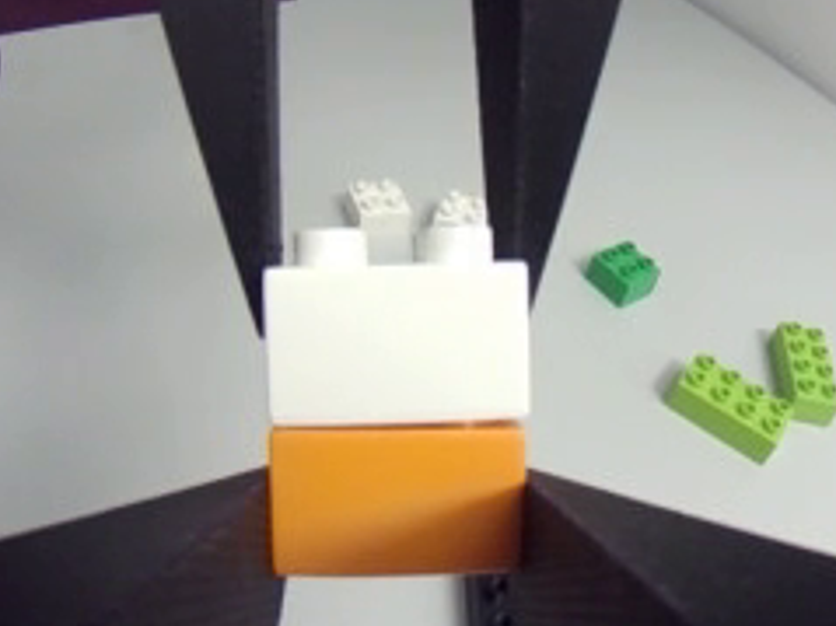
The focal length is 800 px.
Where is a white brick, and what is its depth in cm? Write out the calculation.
Position in the image: (390, 337)
Opposite edges: (267, 348), (529, 342)
Size in the image = √((529 − 267)² + (348 − 342)²) = 262 px
True size ≈ 3.1 cm
Depth = focal length × true size ÷ size in the image = 800 × 3.1 ÷ 262 = 9.5 cm
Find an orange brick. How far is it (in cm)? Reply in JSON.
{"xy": [390, 494], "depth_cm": 9.3}
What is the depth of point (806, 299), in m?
0.497
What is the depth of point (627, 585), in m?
0.057
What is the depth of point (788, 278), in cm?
51.2
